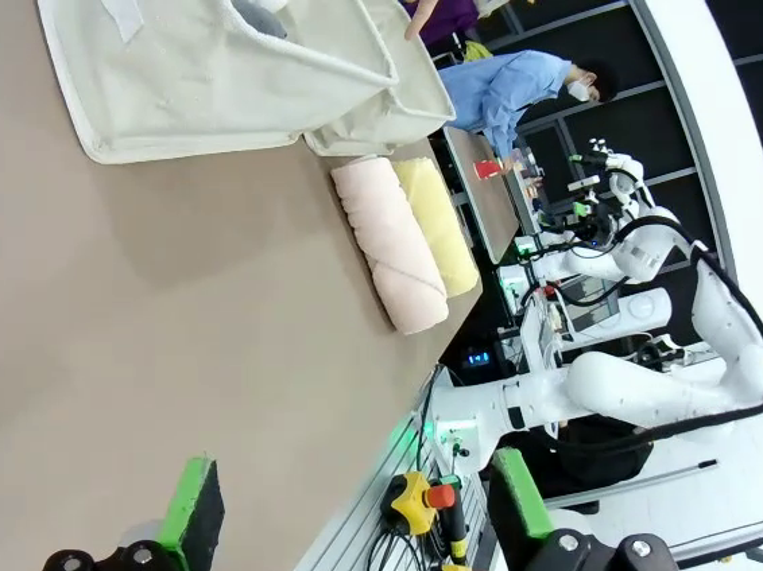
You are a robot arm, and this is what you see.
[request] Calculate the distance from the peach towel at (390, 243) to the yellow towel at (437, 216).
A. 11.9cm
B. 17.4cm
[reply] B
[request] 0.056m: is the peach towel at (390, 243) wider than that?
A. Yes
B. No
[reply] A
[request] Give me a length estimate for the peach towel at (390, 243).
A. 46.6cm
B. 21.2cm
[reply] B
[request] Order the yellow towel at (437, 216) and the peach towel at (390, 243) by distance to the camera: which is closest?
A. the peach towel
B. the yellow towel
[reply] A
